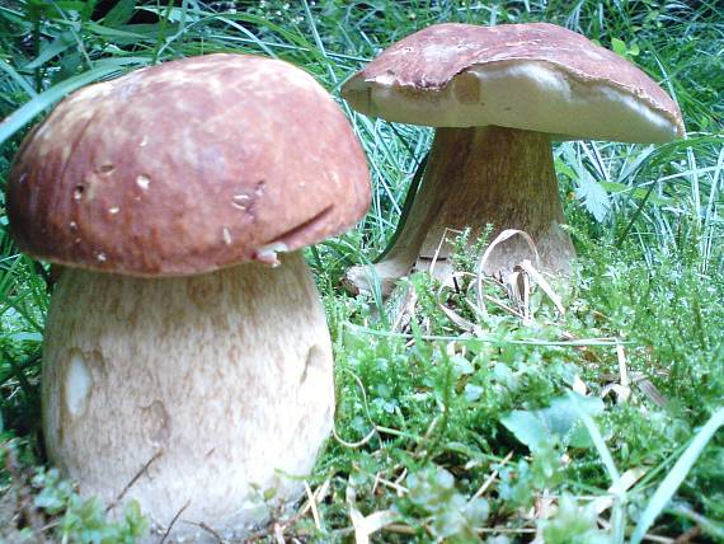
Along the camera's viewing axis, the green leaf at (553, 421) is 268 mm out.
The nearer to the camera, of the porous underside at (513, 85) and the mushroom at (187, 280), is the mushroom.
Of the tapered stem at (188, 390) and pixel (553, 223), the camera is closer to the tapered stem at (188, 390).
Of pixel (183, 237) and pixel (267, 367), the one sitting further away is pixel (267, 367).
The range from the camera to the mushroom cap at (188, 169) is 229 mm.
In camera coordinates, pixel (100, 132) has a depth of 235 mm.
A straight line from the mushroom cap at (188, 169) to the porous underside at (513, 85) would be 149 mm long.
